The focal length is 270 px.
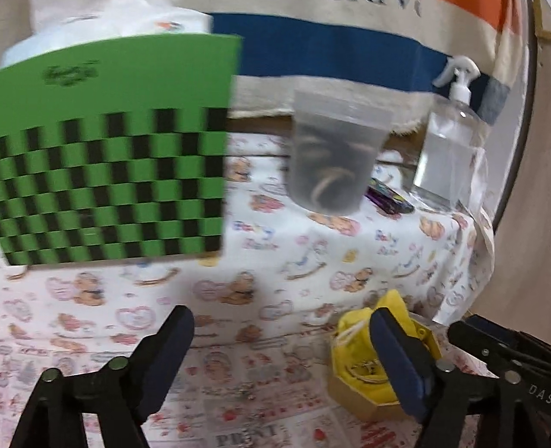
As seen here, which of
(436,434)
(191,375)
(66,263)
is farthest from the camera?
(191,375)

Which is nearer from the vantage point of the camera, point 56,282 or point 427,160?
point 56,282

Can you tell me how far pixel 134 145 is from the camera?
120mm

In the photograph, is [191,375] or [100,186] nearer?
[100,186]

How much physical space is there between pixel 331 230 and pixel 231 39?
16.7 centimetres

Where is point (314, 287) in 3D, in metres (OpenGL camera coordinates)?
(0.039, -0.063, -0.255)

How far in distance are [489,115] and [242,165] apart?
33.0 cm

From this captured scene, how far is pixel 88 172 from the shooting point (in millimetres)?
116

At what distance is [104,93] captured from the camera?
9.9 centimetres

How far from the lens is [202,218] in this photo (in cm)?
15.6

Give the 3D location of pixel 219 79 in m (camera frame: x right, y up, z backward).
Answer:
(-0.028, 0.073, -0.117)

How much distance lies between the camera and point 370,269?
10.40 inches

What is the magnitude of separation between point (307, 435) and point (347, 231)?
0.617 ft

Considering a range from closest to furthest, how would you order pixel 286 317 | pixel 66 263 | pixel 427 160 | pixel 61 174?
pixel 61 174 → pixel 66 263 → pixel 286 317 → pixel 427 160

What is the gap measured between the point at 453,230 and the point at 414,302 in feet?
0.411

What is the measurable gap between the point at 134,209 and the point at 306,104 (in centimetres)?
15.7

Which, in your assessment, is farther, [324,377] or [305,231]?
[324,377]

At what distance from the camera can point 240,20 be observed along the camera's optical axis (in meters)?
0.191

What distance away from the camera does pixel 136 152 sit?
12.2cm

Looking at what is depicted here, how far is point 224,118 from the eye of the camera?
12.9cm

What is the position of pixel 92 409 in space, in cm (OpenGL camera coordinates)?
(-5.8, -5.6, -5.2)

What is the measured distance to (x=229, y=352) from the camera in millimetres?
249

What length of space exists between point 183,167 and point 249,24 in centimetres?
16.9
